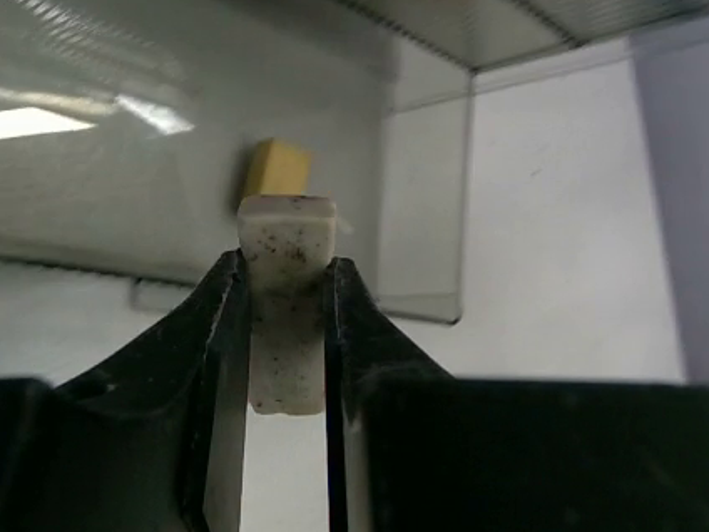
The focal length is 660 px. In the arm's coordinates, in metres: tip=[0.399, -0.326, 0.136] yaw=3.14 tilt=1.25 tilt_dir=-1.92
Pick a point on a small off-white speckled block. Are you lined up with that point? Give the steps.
Small off-white speckled block: at (290, 233)
Spot straight below the gripper: (67, 294)
Error right in the image ~ -0.018 m, ignoring height (the point only appears right of the landing spot because of the viewpoint)
Error up in the image ~ 0.005 m
Image right, in the arm's axes = (cos(yaw), sin(yaw)) = (cos(3.14), sin(3.14)) = (-1.000, 0.002)
Image up, in the arm's axes = (-sin(yaw), cos(yaw)) = (-0.002, -1.000)
Move = error right * image right + error up * image up = -0.018 * (-1.000, 0.002) + 0.005 * (-0.002, -1.000) = (0.018, -0.005) m
Target = tip + move = (0.399, -0.326) + (0.018, -0.005) = (0.417, -0.331) m
Length of the move = sqrt(0.018**2 + (-0.005)**2) = 0.019 m
Lined up (within 0.02 m)? 0.019 < 0.02, so yes
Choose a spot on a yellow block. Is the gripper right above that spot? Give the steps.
Yellow block: at (278, 163)
Spot straight below the gripper: (67, 294)
Error right in the image ~ 0.076 m
Error up in the image ~ 0.058 m
Image right, in the arm's axes = (cos(yaw), sin(yaw)) = (cos(3.14), sin(3.14)) = (-1.000, 0.002)
Image up, in the arm's axes = (-sin(yaw), cos(yaw)) = (-0.002, -1.000)
Move = error right * image right + error up * image up = 0.076 * (-1.000, 0.002) + 0.058 * (-0.002, -1.000) = (-0.076, -0.058) m
Target = tip + move = (0.399, -0.326) + (-0.076, -0.058) = (0.323, -0.384) m
Length of the move = sqrt((-0.076)**2 + (-0.058)**2) = 0.096 m
Lined up (within 0.02 m)? 0.096 >= 0.02, so no
